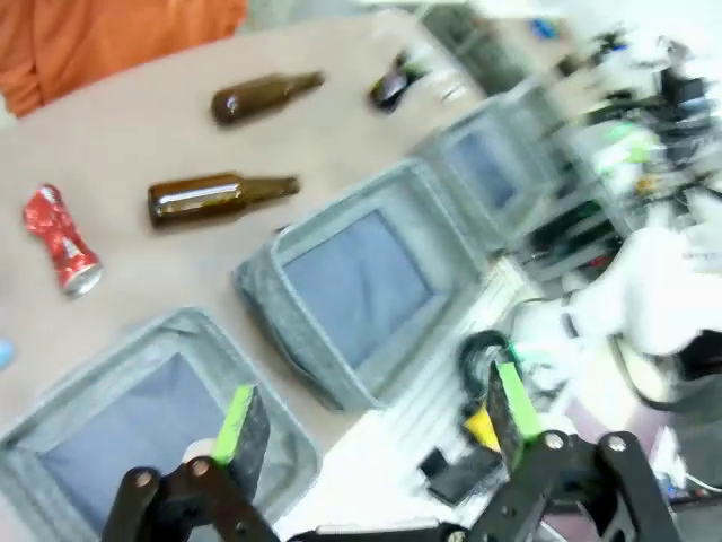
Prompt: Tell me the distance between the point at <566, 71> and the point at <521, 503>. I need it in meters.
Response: 2.245 meters

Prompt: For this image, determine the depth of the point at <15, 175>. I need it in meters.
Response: 0.367 meters

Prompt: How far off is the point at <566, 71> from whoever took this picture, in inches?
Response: 68.3 inches

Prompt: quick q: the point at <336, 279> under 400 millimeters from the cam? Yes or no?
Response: No

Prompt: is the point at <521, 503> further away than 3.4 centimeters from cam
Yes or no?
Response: Yes

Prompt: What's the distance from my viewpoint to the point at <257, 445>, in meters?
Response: 0.121 meters

